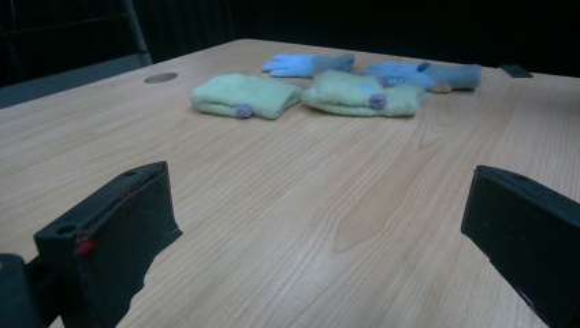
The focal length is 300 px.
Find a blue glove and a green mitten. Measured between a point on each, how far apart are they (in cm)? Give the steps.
Blue glove: at (439, 78), depth ≈ 33.3 cm
Green mitten: at (240, 96), depth ≈ 31.2 cm
Offset across the image ≈ 22.3 cm
Depth offset = 33.3 − 31.2 = 2.1 cm
Straight-line distance = √(offset across the image² + depth offset²) = √(22.3² + 2.1²) = 22.4 cm
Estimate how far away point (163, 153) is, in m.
0.262
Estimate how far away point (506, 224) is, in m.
0.073
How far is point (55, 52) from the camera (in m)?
1.195
